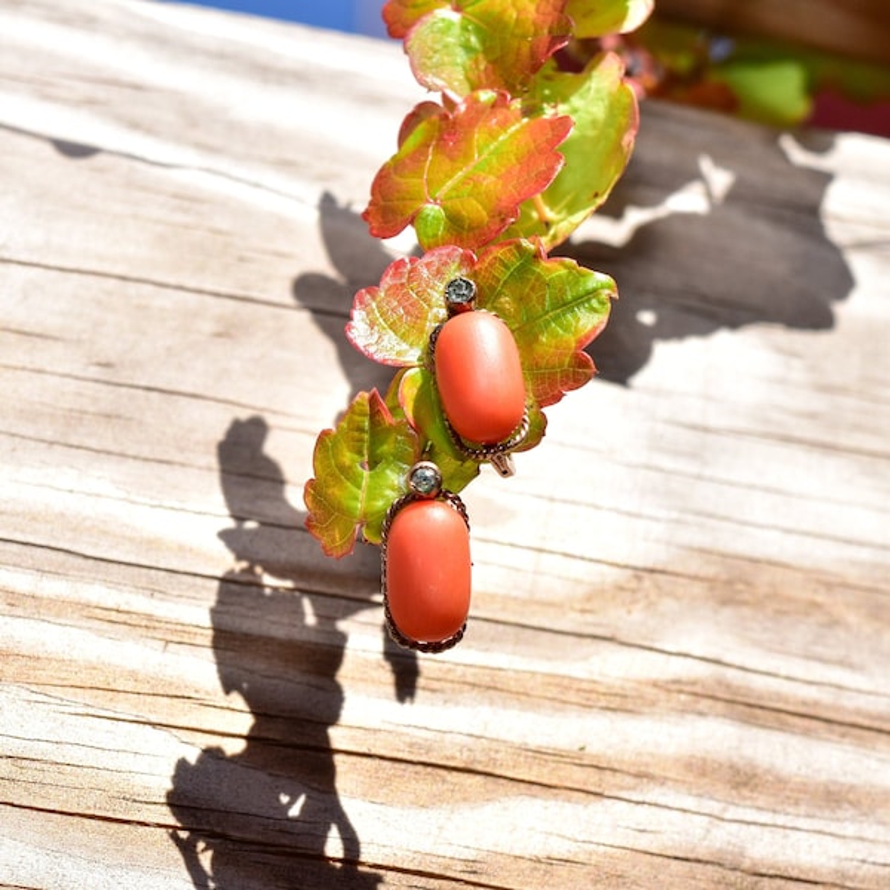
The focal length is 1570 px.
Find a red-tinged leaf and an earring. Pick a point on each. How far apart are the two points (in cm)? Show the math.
Red-tinged leaf: at (466, 172), depth ≈ 18.2 cm
Earring: at (479, 380), depth ≈ 16.8 cm
Gap across the image ≈ 2.5 cm
Depth gap = 18.2 - 16.8 = 1.4 cm
Distance = sqrt(gap across the image^2 + depth gap^2) = sqrt(2.5^2 + 1.4^2) = 2.9 cm
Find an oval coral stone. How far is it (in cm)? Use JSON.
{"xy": [427, 571], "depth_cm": 16.6}
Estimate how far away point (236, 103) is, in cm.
22.3
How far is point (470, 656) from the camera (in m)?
0.197
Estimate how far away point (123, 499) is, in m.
0.198
